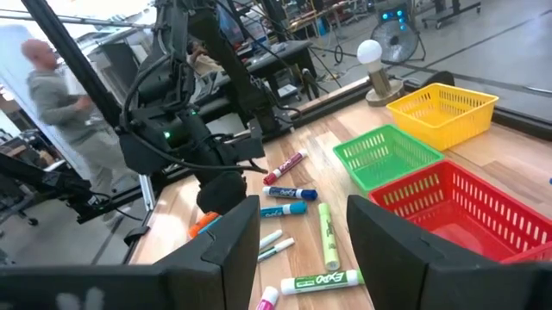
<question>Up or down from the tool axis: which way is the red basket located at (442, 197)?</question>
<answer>down</answer>
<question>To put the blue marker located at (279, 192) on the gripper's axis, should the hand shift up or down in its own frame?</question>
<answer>down</answer>
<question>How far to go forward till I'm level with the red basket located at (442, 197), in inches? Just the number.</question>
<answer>9.0</answer>
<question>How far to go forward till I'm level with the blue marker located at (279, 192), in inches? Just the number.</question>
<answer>14.7</answer>
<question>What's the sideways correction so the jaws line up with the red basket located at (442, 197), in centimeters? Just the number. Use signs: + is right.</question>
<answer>20.7</answer>
